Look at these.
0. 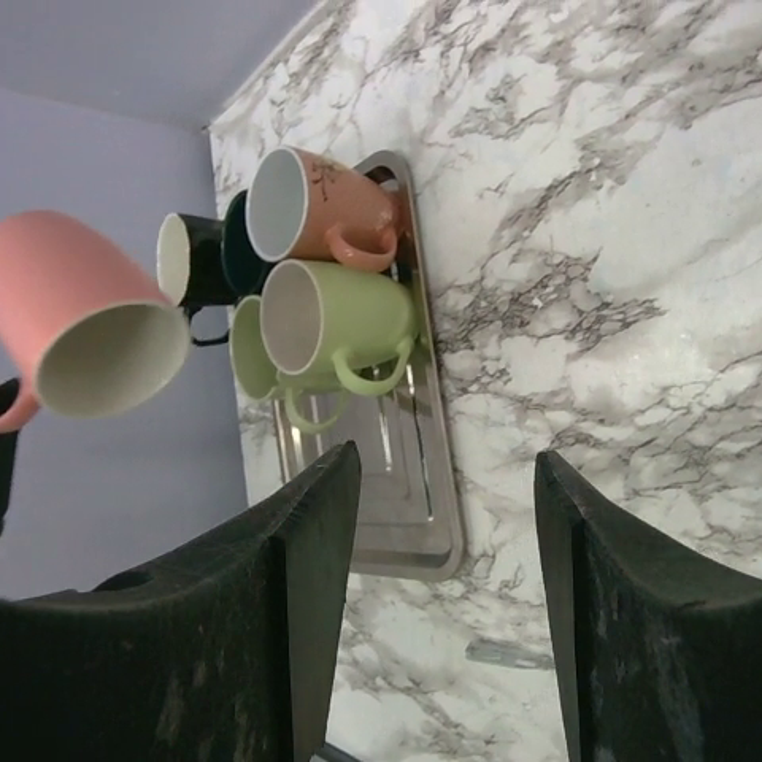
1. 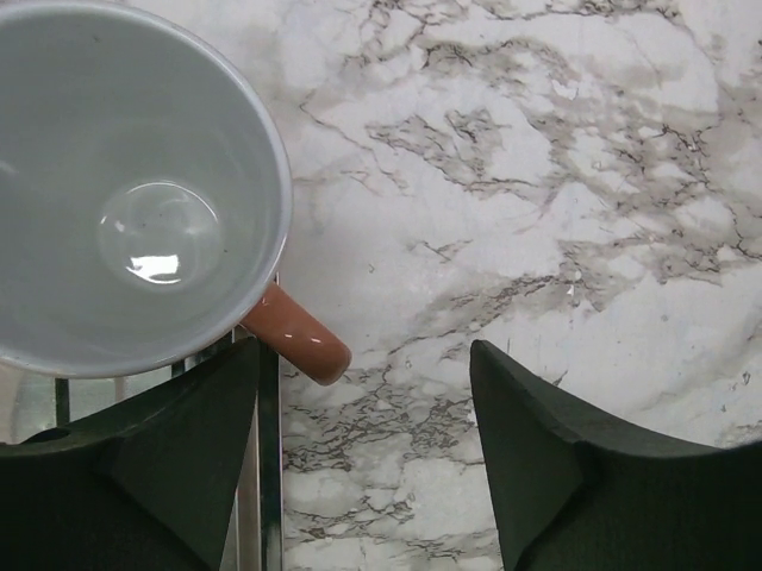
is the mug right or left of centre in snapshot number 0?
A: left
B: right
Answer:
A: left
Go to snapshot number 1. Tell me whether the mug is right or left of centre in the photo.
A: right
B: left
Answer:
B: left
